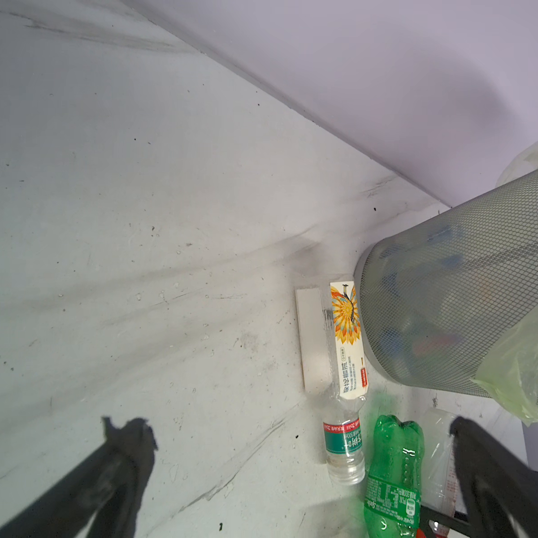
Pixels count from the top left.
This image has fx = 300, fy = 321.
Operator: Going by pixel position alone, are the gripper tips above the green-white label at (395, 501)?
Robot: Yes.
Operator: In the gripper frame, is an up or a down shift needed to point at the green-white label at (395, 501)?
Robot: Go down.
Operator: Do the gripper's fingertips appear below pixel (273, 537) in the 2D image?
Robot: No.
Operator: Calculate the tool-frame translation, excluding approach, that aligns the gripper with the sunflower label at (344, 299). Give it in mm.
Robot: It's 41 millimeters right and 92 millimeters down.
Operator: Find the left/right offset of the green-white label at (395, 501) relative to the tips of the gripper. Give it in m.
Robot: 0.098 meters right, approximately.
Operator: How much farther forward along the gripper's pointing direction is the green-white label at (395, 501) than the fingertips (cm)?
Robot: 12.4 centimeters along the approach axis.
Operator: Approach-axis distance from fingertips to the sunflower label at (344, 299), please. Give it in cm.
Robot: 21.4 centimeters from the fingertips.
